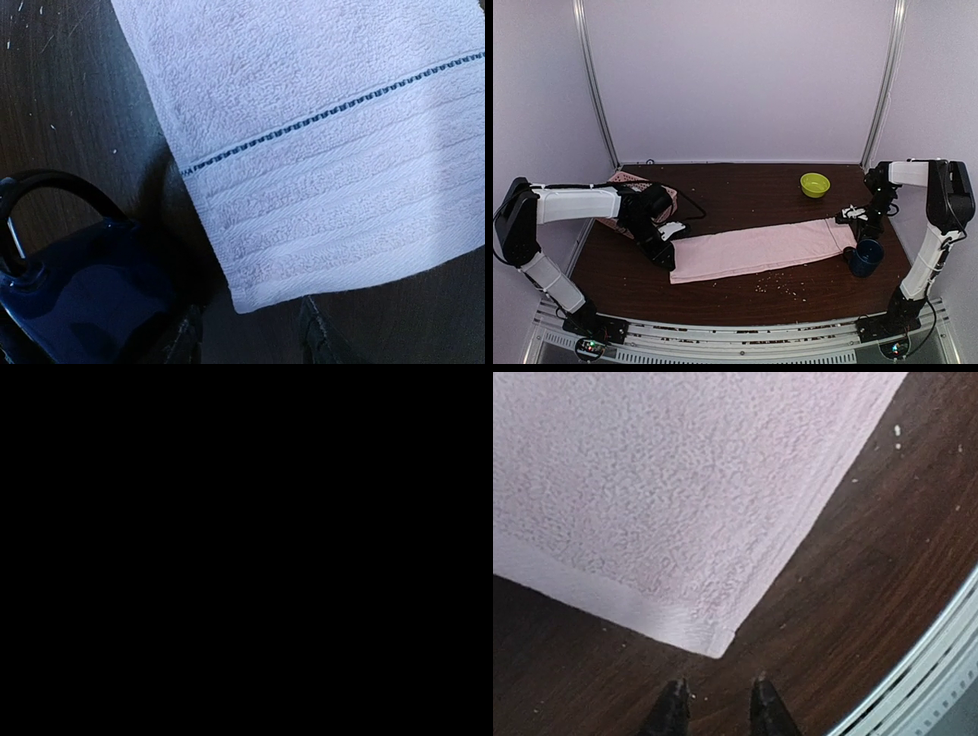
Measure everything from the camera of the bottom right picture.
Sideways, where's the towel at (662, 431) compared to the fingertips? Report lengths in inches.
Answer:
0.7 inches to the left, more or less.
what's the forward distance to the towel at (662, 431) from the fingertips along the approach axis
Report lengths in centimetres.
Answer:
5.5 centimetres or so.
